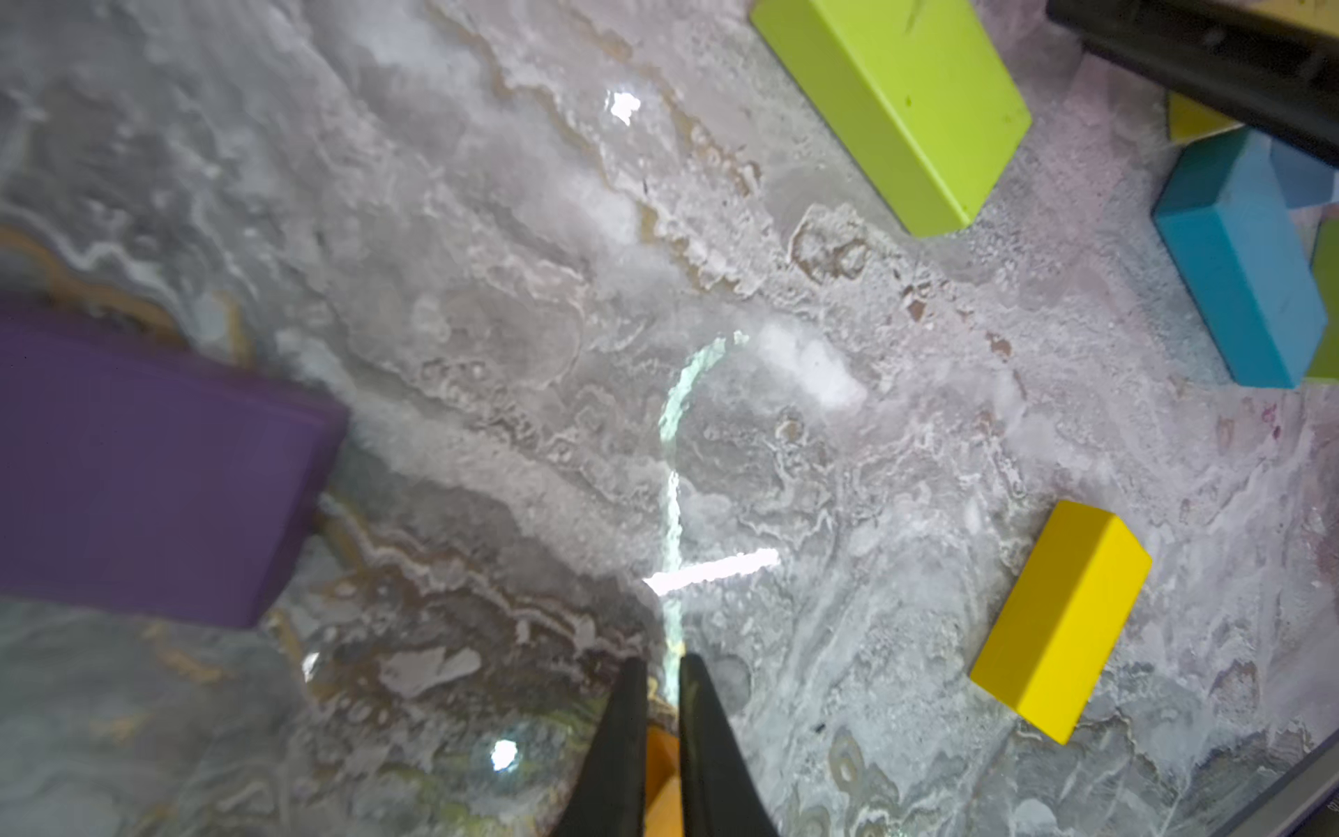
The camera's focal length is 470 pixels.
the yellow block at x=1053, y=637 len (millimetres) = 60
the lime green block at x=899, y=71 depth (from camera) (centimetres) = 8.9
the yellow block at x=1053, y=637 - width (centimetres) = 3.3
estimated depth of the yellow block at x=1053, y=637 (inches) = 5.2
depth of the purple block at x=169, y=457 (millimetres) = 57
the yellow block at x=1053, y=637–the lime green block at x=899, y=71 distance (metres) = 0.143
